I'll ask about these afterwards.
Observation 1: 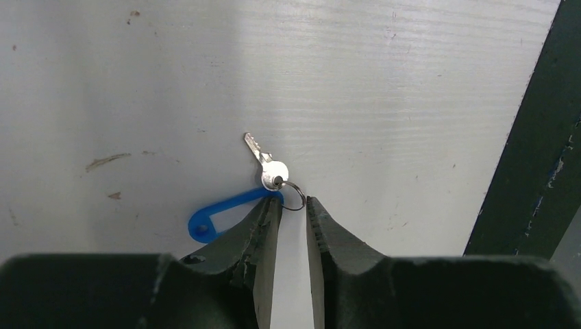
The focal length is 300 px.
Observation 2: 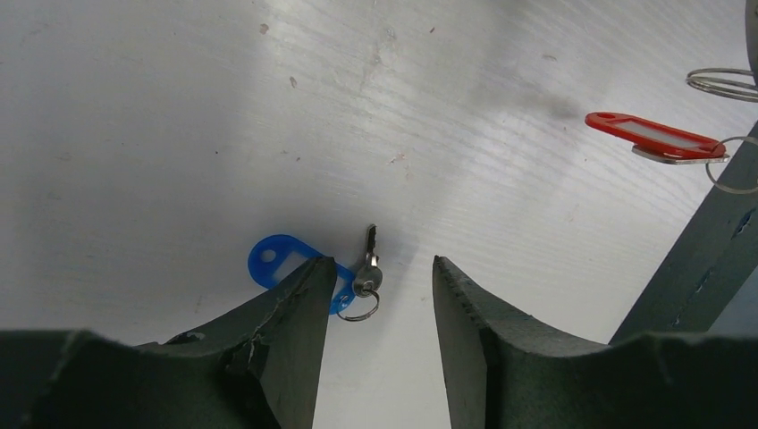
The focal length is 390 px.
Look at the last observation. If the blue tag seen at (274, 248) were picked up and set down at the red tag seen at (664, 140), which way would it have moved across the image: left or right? Right.
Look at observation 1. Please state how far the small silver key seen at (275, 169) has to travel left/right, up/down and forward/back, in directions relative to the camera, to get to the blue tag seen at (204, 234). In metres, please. Left by 0.036 meters, down by 0.033 meters and forward by 0.002 meters.
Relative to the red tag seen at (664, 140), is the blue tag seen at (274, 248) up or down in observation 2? Down.
